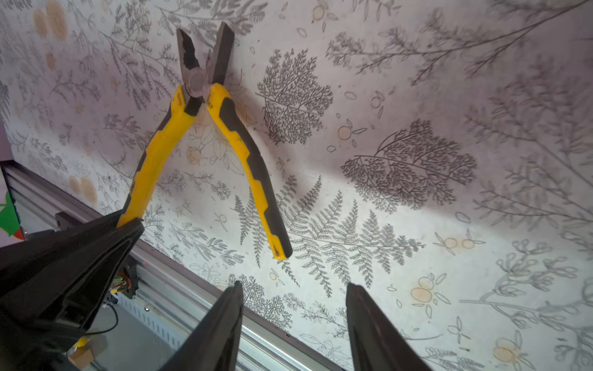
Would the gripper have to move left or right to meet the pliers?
From what I can see, left.
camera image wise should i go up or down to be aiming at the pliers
Shift up.
